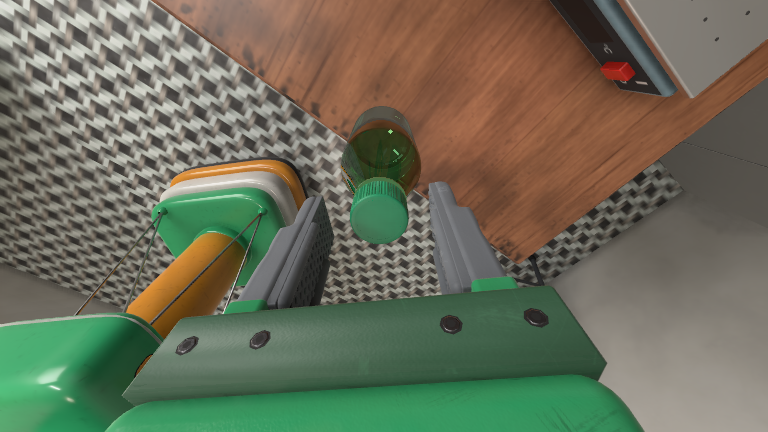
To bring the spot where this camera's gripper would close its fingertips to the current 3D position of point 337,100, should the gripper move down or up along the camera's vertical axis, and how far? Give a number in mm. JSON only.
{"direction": "up", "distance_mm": 114}

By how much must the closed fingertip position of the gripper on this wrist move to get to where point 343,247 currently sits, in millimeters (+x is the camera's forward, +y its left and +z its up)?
(1158, 193, -155)

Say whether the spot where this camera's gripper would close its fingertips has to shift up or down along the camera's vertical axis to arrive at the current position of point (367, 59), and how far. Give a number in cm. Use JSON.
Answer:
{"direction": "up", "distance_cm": 14.5}

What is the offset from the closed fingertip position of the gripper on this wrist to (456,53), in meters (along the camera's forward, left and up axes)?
(0.100, -0.071, 0.149)

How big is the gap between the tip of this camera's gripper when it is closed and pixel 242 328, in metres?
0.098

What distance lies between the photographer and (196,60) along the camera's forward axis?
0.908m

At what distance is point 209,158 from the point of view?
1.083 meters

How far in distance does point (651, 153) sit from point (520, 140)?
15.0 centimetres

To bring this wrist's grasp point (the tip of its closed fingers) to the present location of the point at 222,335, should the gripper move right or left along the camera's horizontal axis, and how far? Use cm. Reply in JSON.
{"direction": "left", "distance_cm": 3.5}

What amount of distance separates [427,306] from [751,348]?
4.430ft

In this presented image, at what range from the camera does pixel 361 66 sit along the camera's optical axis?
0.259 m

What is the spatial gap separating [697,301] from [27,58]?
2.424 metres

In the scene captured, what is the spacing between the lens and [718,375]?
82.0cm

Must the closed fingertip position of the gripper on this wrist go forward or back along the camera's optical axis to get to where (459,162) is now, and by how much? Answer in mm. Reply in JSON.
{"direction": "forward", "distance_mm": 154}

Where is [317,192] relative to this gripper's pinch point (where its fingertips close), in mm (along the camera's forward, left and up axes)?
(1006, 282, 98)

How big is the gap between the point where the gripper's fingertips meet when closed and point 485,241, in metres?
0.070

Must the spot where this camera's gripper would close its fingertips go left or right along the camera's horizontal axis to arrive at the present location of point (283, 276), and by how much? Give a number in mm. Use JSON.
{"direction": "left", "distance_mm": 32}

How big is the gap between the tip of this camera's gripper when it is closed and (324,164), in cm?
99.2

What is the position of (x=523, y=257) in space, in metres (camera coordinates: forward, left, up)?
(0.379, -0.195, -0.058)

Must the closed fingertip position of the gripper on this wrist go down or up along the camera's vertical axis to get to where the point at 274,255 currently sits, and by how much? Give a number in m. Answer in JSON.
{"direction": "down", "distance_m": 0.018}
